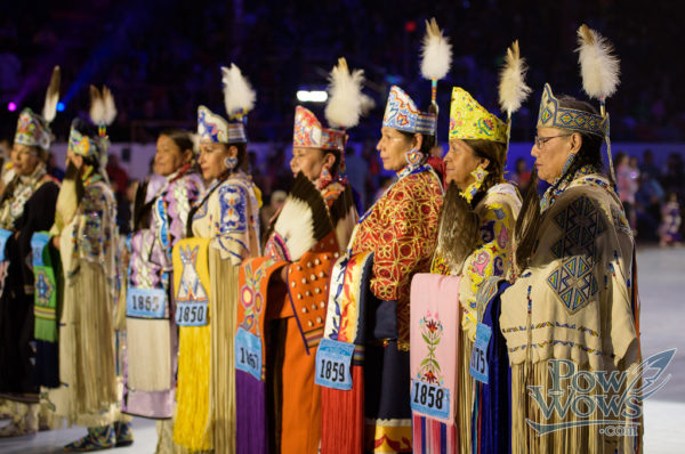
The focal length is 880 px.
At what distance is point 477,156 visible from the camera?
10.9ft

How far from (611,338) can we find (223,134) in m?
2.49

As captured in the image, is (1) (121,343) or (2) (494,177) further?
(1) (121,343)

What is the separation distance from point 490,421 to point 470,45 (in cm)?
1322

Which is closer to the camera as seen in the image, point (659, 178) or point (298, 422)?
point (298, 422)

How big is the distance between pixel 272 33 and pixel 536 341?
1315 cm

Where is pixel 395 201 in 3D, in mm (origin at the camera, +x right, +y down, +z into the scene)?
(206, -100, 3418)

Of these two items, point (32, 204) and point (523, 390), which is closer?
point (523, 390)

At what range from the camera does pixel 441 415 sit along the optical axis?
314cm

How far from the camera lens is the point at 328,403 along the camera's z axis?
3.55 metres

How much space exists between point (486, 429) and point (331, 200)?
1480 mm

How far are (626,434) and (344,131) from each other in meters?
2.04

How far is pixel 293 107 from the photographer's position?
12938 mm

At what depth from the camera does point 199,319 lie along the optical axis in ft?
14.5

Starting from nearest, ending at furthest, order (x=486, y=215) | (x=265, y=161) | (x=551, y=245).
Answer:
(x=551, y=245) < (x=486, y=215) < (x=265, y=161)

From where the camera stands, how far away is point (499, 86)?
3324 mm

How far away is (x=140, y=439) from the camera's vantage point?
517 centimetres

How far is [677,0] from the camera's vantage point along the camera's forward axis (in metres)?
16.5

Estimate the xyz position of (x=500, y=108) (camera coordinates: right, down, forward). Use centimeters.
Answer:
(60, -45, 335)

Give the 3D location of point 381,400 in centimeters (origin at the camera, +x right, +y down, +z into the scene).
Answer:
(16, 69, 350)

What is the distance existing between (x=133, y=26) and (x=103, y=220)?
10339 millimetres

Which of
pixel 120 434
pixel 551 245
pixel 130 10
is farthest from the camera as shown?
pixel 130 10

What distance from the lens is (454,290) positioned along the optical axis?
3117 millimetres
